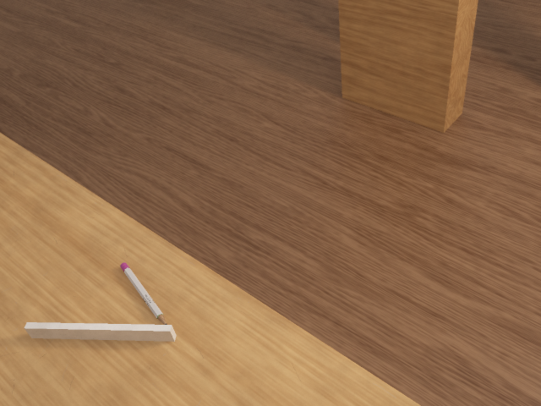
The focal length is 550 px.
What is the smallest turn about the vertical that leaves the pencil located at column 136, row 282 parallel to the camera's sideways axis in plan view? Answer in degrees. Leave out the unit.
54
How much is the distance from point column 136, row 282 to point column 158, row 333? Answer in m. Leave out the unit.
0.10
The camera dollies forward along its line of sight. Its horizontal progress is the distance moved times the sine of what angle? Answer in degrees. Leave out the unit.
46
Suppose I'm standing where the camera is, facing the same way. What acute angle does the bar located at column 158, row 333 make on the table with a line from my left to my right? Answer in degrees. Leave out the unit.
6
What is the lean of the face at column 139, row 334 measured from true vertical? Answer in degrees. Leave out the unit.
2
